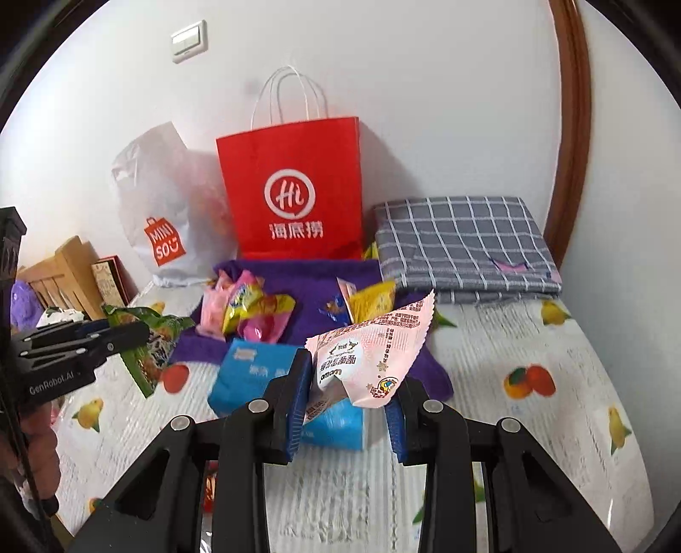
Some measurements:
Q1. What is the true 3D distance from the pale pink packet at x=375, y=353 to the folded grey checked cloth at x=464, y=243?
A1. 40.8 centimeters

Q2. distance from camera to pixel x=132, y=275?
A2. 67.0 centimeters

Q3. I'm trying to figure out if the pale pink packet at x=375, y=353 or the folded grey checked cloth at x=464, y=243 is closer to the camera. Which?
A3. the pale pink packet

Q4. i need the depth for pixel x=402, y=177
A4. 47.8 centimeters

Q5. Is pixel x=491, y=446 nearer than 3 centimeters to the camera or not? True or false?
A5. false

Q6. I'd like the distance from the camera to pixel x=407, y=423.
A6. 7.2 centimeters

